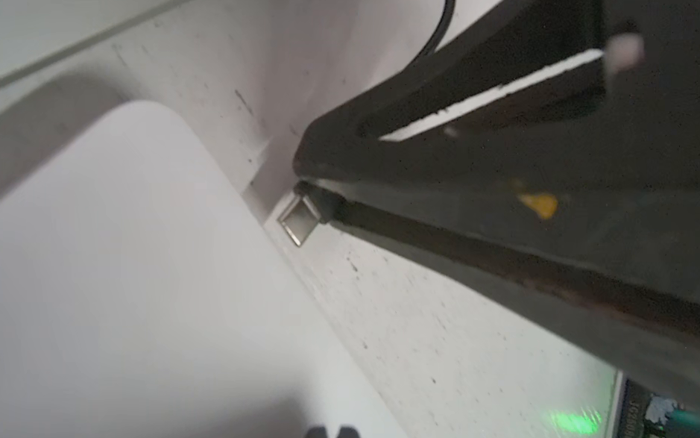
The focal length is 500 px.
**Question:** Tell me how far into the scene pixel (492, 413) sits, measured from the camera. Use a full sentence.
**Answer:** Relative to the camera, pixel (492, 413) sits at a depth of 17.8 cm.

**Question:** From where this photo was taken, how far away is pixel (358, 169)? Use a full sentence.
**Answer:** In this image, the depth of pixel (358, 169) is roughly 9.2 cm.

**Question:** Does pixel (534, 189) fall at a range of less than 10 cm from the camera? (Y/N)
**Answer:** Y

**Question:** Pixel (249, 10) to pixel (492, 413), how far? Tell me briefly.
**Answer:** From pixel (249, 10) to pixel (492, 413) it is 14.2 cm.

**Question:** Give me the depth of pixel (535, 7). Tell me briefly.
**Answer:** Pixel (535, 7) has a depth from the camera of 9.0 cm.

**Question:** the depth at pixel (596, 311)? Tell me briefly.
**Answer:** Pixel (596, 311) is at a depth of 8.3 cm.

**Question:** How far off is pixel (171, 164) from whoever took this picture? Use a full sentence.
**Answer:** As far as I can tell, pixel (171, 164) is 8.1 cm from the camera.

